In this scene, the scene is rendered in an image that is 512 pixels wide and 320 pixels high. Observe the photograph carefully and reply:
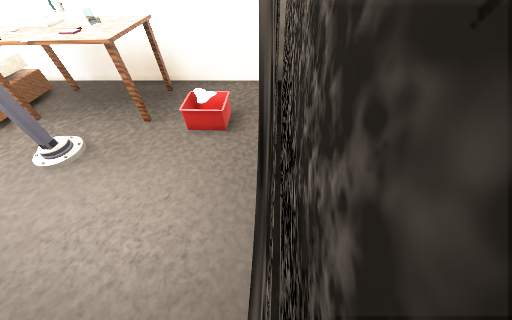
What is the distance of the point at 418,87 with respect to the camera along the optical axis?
0.072m

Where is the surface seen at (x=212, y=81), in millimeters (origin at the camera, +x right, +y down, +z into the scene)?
(-534, -964, 2560)

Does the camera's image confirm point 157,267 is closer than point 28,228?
Yes

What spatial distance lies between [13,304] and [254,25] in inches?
102.96

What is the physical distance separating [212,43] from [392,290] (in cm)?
260.2

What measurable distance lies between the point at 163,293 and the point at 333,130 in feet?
3.985

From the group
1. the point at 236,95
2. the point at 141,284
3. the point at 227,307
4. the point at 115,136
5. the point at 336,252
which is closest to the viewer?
the point at 336,252

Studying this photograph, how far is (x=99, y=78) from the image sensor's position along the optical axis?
8.833 ft

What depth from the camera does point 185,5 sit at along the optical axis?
203.3 cm

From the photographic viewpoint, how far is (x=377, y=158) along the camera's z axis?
9.9 centimetres

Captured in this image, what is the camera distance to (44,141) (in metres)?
1.597

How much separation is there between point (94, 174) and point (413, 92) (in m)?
1.999

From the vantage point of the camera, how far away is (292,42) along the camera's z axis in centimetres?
76.2

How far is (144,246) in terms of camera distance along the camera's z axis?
1.197 m

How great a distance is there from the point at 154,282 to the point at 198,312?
28.1 centimetres

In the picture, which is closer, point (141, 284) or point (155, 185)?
point (141, 284)

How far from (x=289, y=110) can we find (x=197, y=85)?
6.634 feet

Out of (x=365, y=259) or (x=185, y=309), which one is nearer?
(x=365, y=259)

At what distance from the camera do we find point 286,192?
2.677 ft

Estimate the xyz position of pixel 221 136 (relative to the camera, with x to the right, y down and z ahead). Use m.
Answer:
(-0.304, -0.207, 1.837)

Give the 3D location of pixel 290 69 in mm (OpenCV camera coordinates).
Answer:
(137, -360, 830)

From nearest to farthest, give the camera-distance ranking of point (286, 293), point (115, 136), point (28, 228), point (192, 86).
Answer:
point (286, 293) → point (28, 228) → point (115, 136) → point (192, 86)

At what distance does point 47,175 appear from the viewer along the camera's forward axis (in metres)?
1.609
